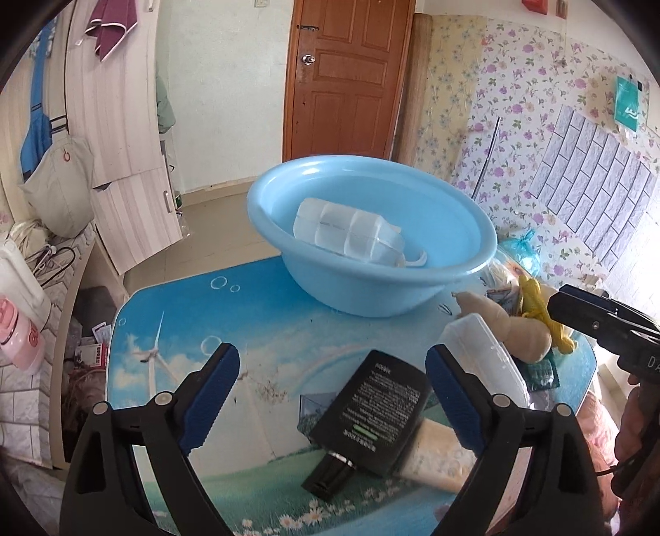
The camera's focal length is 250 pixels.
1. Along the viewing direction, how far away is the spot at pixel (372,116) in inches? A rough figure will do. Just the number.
61
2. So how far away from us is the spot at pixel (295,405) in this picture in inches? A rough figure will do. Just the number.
7
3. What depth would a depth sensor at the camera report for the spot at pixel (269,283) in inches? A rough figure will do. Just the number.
11
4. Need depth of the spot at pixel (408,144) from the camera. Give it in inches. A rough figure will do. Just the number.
65
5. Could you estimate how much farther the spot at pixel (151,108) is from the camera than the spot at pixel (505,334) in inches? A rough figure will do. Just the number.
11
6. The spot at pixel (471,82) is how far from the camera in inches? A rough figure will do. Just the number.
41
